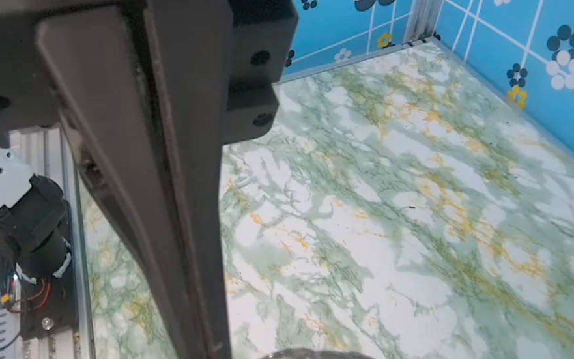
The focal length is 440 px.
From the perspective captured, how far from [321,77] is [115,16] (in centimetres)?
76.8

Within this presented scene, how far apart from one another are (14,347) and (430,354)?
1.574 ft

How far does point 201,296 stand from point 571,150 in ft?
2.530

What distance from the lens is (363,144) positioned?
0.728 m

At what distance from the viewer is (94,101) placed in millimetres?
90

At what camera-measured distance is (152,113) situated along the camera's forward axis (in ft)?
0.325

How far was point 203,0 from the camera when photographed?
102mm

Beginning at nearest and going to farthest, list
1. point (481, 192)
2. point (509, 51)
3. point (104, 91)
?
1. point (104, 91)
2. point (481, 192)
3. point (509, 51)

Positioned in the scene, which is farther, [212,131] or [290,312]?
[290,312]

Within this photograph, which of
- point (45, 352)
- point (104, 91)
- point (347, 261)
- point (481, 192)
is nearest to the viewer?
point (104, 91)

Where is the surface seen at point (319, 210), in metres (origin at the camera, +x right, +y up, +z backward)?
(0.042, -0.041, -0.642)

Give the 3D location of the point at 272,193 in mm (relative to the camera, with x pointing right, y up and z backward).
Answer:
(-24, -20, -658)

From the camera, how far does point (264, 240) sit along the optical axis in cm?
60.2

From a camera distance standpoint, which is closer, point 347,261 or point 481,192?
point 347,261

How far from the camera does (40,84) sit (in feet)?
0.352

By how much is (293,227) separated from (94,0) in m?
0.538

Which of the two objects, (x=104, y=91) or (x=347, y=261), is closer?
(x=104, y=91)

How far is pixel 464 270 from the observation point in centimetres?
59.0

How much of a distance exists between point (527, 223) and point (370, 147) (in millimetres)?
221

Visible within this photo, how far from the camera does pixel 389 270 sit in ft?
1.918

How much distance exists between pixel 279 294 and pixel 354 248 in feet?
0.386

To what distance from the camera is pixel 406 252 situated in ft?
1.979

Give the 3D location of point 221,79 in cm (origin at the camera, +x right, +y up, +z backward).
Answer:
(-1.6, 2.2, -10.3)
